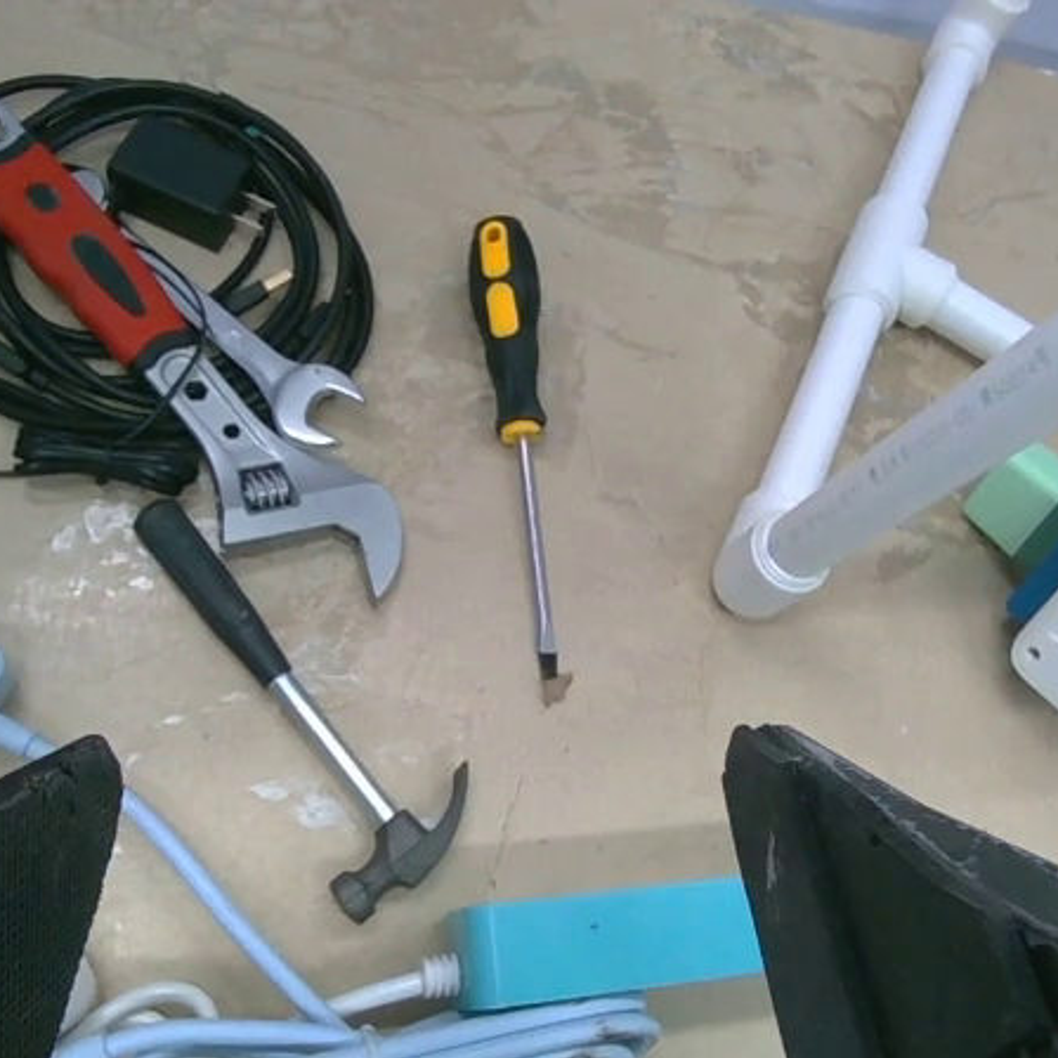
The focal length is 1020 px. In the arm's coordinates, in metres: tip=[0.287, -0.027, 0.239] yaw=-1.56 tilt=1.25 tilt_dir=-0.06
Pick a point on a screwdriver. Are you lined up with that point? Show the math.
Screwdriver: pixel (501, 246)
Going straight down, the gripper lands at: (330, 889)
Gap right in the picture ≈ 0.054 m
Gap up in the picture ≈ 0.257 m
Picture right, in the arm's axes = (cos(yaw), sin(yaw)) = (cos(-1.56), sin(-1.56)) = (0.011, -1.000)
Picture up, in the arm's axes = (-sin(yaw), cos(yaw)) = (1.000, 0.011)
Move = gap right × picture right + gap up × picture up = 0.054 × (0.011, -1.000) + 0.257 × (1.000, 0.011) = (0.258, -0.051) m
Goal = tip + move = (0.287, -0.027) + (0.258, -0.051) = (0.545, -0.078) m
Distance to move = √(0.258² + (-0.051)²) = 0.263 m
Lined up (within 0.02 m)? 0.263 ≥ 0.02, so no
